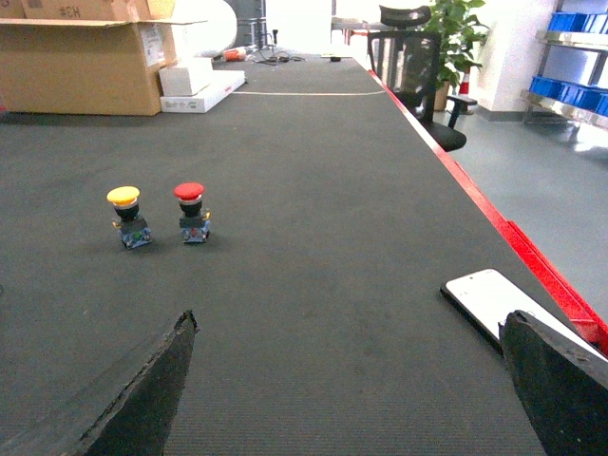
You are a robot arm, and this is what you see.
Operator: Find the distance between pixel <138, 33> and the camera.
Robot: I'd say 40.5 in.
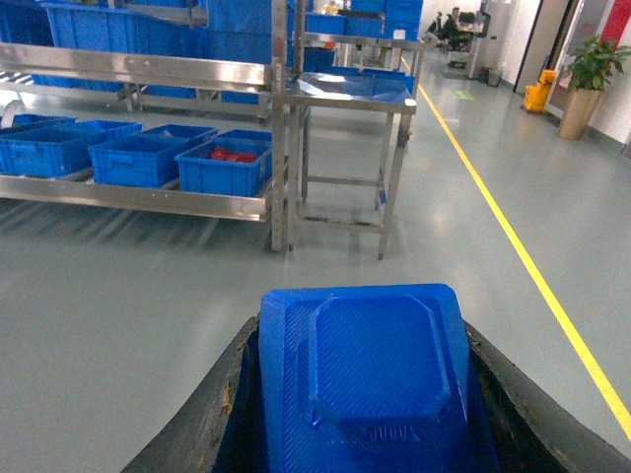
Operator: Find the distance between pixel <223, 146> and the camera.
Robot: I'd say 84.4 in.
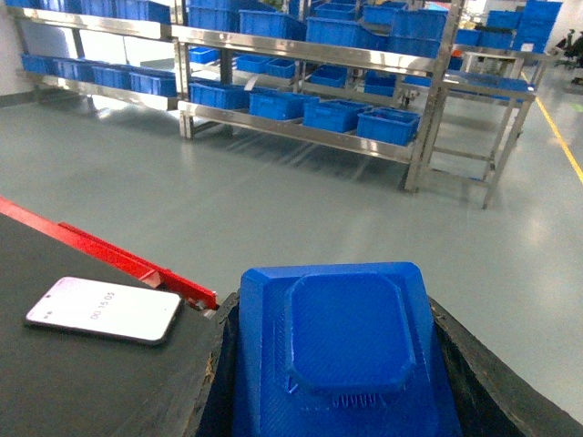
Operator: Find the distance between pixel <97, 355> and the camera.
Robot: I'd say 15.8 in.
